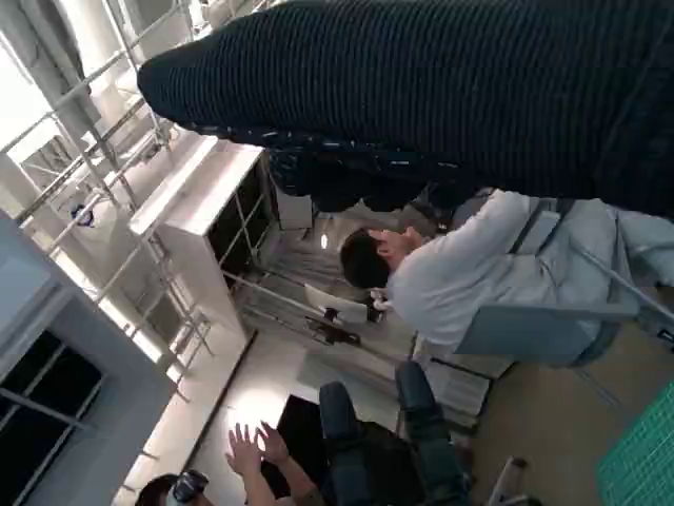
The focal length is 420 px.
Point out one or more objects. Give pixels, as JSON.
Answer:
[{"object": "seated person", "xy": [494, 263]}]

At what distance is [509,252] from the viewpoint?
1.01 metres
